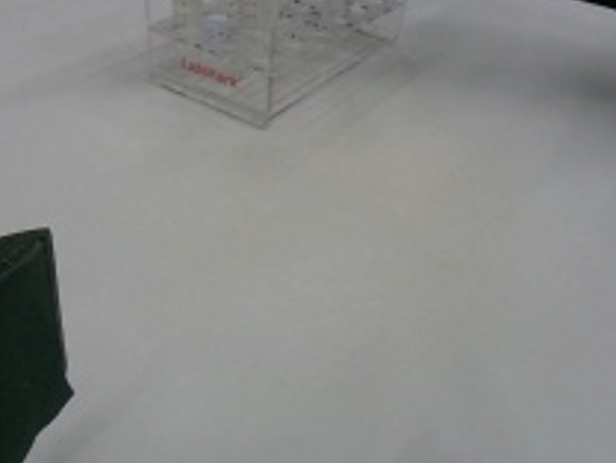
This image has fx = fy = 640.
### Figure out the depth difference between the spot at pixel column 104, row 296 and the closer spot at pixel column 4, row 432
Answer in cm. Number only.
15.1

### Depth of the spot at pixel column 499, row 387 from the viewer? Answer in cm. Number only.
21.0

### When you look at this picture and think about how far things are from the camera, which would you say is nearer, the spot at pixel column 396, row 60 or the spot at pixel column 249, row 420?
spot at pixel column 249, row 420

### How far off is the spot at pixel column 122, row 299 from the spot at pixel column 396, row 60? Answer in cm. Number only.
26.0

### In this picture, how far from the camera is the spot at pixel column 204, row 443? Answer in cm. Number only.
18.4

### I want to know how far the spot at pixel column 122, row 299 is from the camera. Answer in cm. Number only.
22.6

